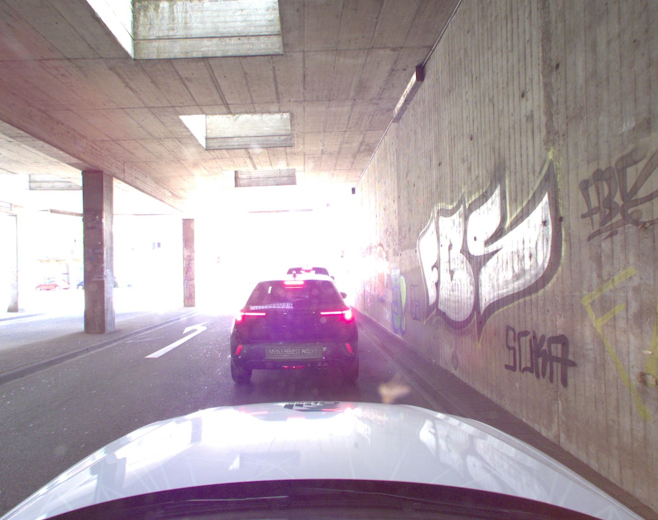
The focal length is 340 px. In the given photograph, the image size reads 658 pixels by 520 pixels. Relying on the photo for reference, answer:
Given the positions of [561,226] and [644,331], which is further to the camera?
[561,226]

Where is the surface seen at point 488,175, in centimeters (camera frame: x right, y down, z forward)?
(176, -92, 396)

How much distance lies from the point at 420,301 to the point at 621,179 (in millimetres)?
4072

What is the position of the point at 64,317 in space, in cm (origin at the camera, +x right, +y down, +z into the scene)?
(-1090, 233, 1319)

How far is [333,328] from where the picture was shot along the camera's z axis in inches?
175

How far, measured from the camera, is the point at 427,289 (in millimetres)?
5825

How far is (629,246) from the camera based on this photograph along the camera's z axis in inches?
90.3

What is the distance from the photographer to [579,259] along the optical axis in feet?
8.80

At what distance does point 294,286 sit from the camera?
490 centimetres

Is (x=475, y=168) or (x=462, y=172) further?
(x=462, y=172)

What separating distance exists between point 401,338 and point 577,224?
4.99m

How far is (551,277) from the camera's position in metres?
2.96

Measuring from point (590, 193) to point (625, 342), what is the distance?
1.03m

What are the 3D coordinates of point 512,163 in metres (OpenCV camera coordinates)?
(1.78, -0.92, 3.50)

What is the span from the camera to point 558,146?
115 inches

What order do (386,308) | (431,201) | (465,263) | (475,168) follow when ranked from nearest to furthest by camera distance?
(475,168) → (465,263) → (431,201) → (386,308)

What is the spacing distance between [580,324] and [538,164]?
1.37 m

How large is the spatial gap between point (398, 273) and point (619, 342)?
5.29m

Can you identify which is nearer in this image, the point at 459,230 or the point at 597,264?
the point at 597,264

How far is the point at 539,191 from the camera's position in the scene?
3.12 m

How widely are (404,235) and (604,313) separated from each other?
478 cm

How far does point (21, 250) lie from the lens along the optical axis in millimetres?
14923

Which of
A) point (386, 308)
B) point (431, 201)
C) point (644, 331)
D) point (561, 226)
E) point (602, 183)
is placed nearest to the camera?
point (644, 331)
